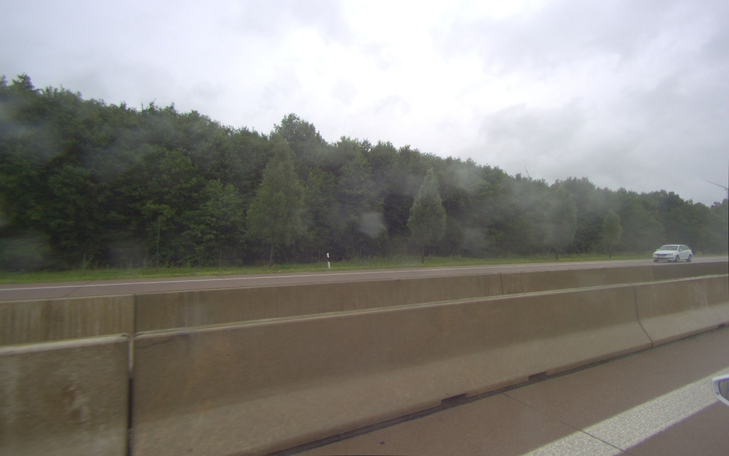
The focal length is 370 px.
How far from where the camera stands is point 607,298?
5.02 meters

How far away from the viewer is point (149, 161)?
121 feet

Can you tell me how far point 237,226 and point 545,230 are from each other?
41532 millimetres

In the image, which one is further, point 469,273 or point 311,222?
point 311,222

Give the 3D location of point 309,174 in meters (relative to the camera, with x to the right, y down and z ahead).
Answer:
(-6.83, -6.41, 44.16)

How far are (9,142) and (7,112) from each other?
3.84 metres

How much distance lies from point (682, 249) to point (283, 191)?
35.0 metres

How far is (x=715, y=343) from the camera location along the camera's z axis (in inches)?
208

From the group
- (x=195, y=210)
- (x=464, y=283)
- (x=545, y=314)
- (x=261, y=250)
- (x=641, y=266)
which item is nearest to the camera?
(x=545, y=314)

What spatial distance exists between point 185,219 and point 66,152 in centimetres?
1119

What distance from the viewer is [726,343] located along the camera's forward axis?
524 cm

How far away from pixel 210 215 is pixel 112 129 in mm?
13547

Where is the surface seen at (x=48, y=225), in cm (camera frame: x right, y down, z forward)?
(-2746, -46, 3215)

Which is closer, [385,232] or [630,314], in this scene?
[630,314]

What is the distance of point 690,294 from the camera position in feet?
20.5

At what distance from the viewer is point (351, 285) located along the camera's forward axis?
558 cm

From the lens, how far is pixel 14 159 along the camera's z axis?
29.3 m

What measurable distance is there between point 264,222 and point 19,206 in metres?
20.3

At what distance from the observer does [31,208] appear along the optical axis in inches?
1209

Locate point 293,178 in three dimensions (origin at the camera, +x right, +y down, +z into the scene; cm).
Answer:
(-626, -427, 3175)

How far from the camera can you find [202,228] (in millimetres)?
37216

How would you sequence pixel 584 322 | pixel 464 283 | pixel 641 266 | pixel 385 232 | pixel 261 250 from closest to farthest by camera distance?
pixel 584 322, pixel 464 283, pixel 641 266, pixel 261 250, pixel 385 232

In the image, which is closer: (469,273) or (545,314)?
(545,314)
